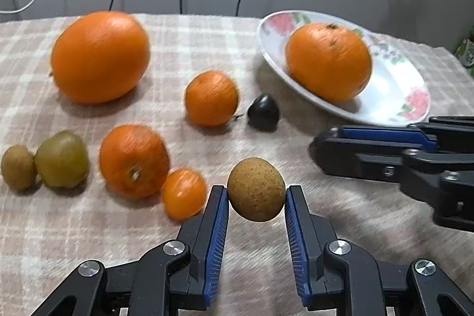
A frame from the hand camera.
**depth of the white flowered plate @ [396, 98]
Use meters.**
0.255

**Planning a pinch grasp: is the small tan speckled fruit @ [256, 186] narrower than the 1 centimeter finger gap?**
Nope.

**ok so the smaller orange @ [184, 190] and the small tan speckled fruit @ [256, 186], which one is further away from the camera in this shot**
smaller orange

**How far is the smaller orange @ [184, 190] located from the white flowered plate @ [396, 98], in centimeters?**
21.8

